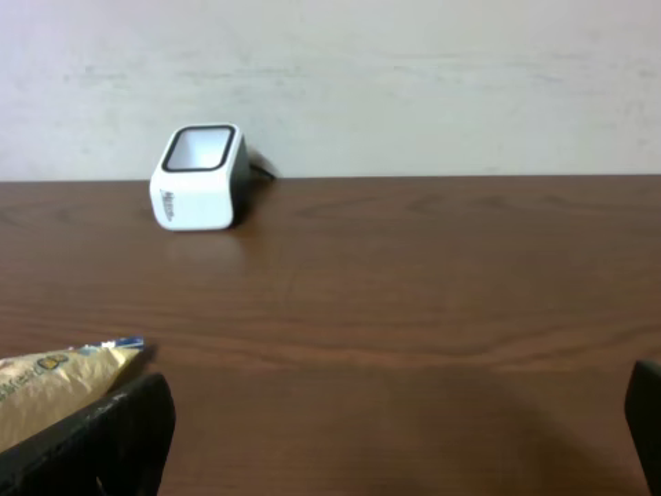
**Question:** What's the left-right separation from the fingertips to the snack bag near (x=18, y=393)?
**Answer:** 21.3 cm to the left

**Question:** Is the snack bag still farther away than 17 cm along the line the tool tip is pointing? Reply YES or NO.
**Answer:** NO

